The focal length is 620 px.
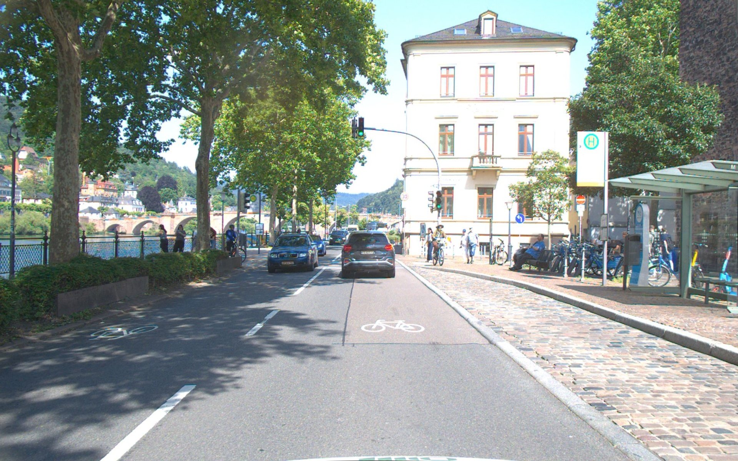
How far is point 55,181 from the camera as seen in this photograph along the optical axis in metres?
13.0

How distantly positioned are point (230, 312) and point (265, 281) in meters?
7.91

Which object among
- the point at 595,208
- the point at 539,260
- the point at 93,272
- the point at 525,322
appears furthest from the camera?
the point at 595,208

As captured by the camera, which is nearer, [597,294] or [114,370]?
[114,370]

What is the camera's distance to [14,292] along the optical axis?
9716mm

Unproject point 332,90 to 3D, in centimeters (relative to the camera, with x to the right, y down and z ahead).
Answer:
(-178, -543, 2591)

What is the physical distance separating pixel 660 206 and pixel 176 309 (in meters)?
61.3

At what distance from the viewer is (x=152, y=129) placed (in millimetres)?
22872

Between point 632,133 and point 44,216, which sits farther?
point 632,133

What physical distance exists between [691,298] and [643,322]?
4412mm

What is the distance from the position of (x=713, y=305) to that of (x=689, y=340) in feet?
13.2

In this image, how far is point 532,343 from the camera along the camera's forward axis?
325 inches

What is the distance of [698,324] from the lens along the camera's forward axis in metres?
8.83

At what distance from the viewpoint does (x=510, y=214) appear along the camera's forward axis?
139ft

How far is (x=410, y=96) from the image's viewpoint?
43.3 metres

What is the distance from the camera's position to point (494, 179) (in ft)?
139

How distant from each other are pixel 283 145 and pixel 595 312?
3534cm

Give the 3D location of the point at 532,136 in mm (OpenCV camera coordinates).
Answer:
(10711, -5809, 42163)

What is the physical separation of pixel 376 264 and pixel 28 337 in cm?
1131

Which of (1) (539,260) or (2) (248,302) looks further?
(1) (539,260)

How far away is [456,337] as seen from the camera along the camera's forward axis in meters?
8.94

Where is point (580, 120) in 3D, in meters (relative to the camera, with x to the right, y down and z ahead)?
(5.88, -2.89, 17.77)

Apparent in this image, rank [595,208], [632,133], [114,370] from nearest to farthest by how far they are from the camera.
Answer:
1. [114,370]
2. [632,133]
3. [595,208]
